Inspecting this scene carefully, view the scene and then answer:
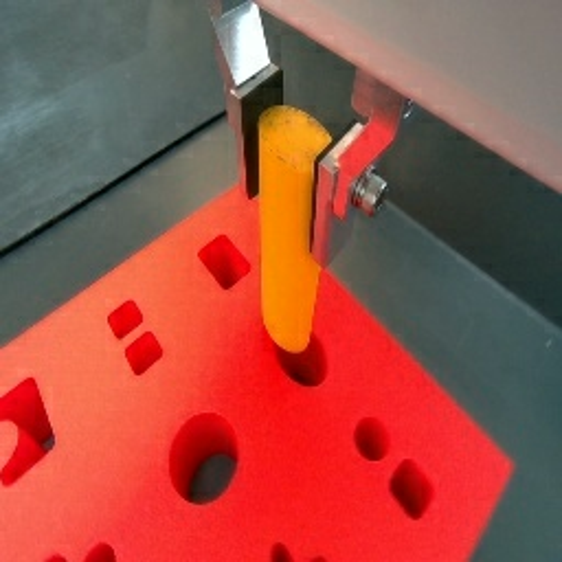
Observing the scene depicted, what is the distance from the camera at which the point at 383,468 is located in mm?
172

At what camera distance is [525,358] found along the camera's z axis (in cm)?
25.7

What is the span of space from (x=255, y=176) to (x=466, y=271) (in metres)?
0.235

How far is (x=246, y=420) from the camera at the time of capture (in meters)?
0.184

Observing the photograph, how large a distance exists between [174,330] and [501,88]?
18.9cm

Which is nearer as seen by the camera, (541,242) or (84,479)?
(84,479)

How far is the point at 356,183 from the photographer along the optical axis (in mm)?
107

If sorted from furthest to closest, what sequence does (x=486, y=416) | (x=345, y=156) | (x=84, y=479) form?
1. (x=486, y=416)
2. (x=84, y=479)
3. (x=345, y=156)

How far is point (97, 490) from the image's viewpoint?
166mm

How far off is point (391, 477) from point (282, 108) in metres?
0.147

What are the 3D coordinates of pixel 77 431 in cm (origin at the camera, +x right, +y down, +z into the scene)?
(-10.4, 6.0, 18.0)

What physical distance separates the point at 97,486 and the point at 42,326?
91 mm

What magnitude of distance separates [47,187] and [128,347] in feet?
0.651

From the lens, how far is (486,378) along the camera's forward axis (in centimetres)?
24.9

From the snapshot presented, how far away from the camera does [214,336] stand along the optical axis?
209mm

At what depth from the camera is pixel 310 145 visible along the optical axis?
126 millimetres

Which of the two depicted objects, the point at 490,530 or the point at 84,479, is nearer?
the point at 84,479

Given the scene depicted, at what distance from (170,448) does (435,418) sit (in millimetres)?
142

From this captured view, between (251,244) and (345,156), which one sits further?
(251,244)

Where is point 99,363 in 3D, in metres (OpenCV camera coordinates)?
(-0.102, 0.036, 0.200)

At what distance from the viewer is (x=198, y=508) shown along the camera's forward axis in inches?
6.39

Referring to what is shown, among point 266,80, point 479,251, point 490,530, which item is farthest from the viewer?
point 479,251

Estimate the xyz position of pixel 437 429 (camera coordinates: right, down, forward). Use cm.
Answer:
(8.7, 6.0, 18.2)
